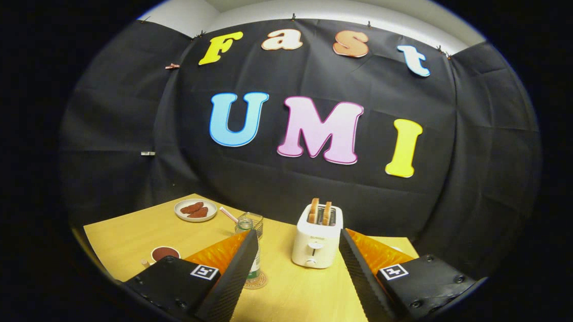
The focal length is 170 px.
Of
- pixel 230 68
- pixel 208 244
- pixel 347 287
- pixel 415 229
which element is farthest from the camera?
pixel 230 68

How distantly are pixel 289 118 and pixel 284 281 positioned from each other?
2.329 feet

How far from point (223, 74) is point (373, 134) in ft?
2.928

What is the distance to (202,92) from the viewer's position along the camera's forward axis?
0.859 m

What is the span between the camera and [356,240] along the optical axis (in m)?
0.110

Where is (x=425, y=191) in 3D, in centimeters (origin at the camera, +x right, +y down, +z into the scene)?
(66.9, 16.6, 59.3)

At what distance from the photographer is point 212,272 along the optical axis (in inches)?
2.50

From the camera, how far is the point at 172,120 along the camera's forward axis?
3.116ft

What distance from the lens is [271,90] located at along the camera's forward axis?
0.744 metres

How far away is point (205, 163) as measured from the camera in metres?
0.877

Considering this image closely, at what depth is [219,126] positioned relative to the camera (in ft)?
2.720

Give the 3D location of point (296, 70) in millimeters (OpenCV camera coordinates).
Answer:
(35, -509, 707)

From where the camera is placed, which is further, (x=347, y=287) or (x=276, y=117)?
(x=276, y=117)

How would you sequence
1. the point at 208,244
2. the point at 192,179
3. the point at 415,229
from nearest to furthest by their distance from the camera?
1. the point at 208,244
2. the point at 415,229
3. the point at 192,179

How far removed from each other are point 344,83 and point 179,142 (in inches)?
40.99

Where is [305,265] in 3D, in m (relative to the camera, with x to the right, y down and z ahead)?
(0.048, 0.340, 0.386)

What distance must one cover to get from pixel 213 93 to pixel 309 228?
92.9 centimetres

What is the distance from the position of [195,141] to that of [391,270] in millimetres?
1048

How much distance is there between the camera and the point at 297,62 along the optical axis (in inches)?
27.58

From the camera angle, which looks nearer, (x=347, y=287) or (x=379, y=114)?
(x=347, y=287)

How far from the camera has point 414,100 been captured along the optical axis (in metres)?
0.577

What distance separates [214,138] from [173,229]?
1.856ft

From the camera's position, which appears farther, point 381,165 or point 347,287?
point 381,165
